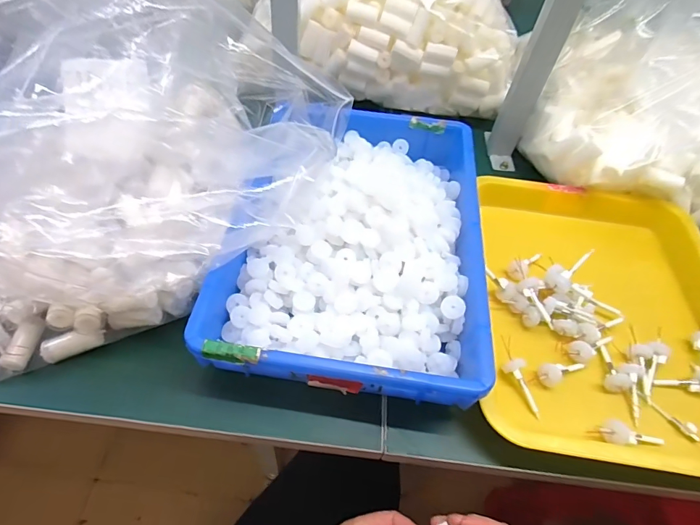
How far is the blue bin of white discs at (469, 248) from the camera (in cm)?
44.8
